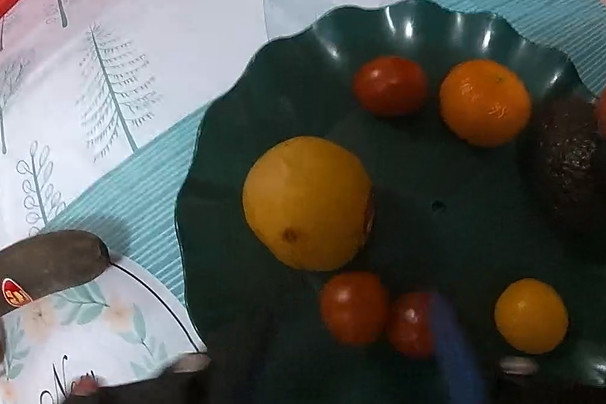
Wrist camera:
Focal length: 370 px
the small red fruit near <389, 87>_width (mm): 36
the dark green wavy bowl depth value (mm): 170
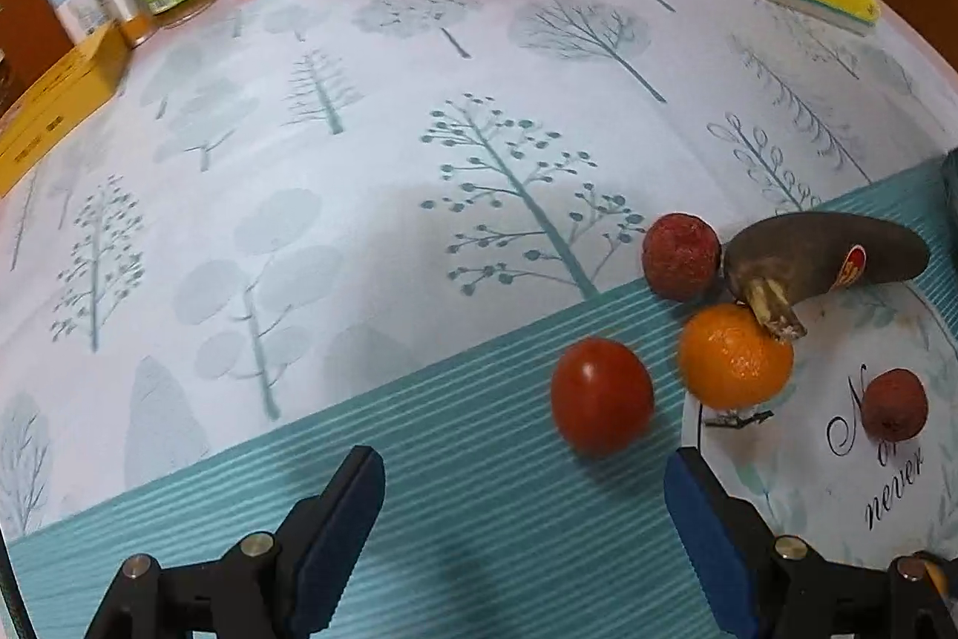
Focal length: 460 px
the tomato near <601, 390>_width (mm): 32
the tomato near <601, 390> depth value (mm): 130
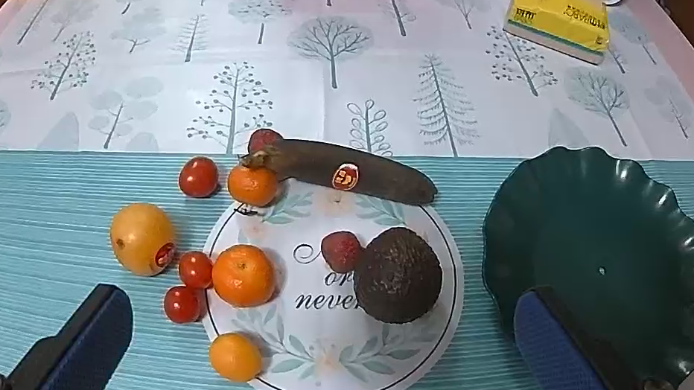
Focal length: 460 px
the small orange near <244, 275>_width (mm): 43
the small orange near <244, 275> depth value (mm): 304
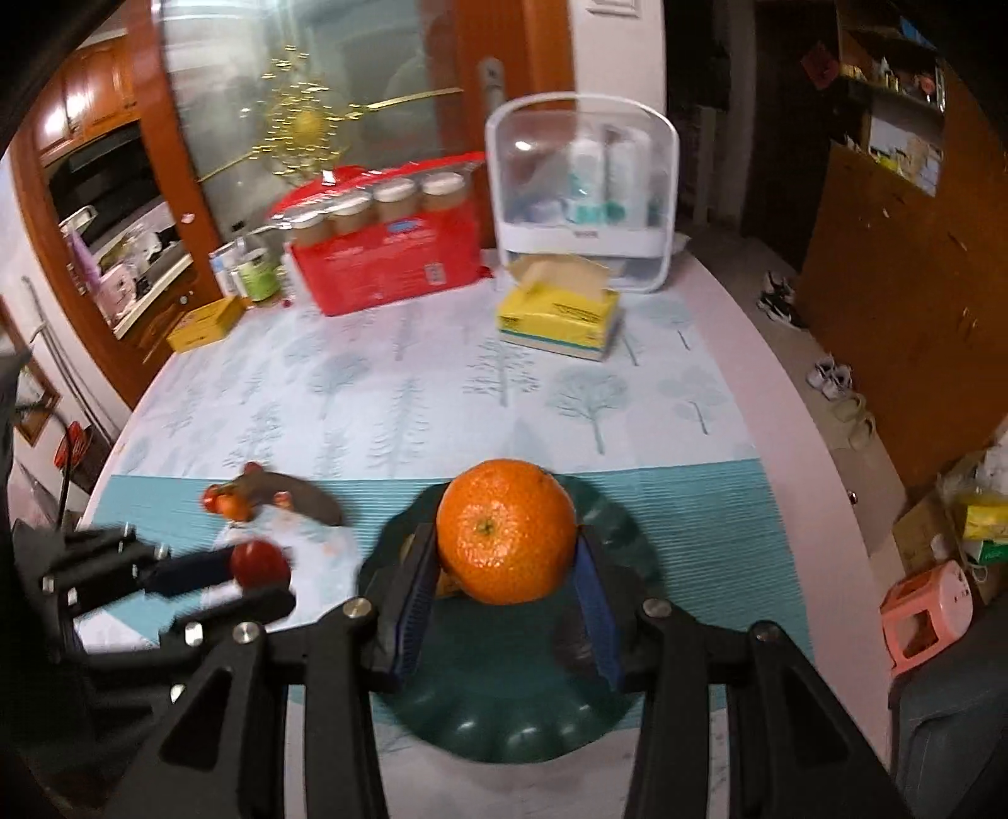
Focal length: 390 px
the orange near <505, 516>_width (mm): 42
the red tomato near <257, 564> depth value (mm): 131
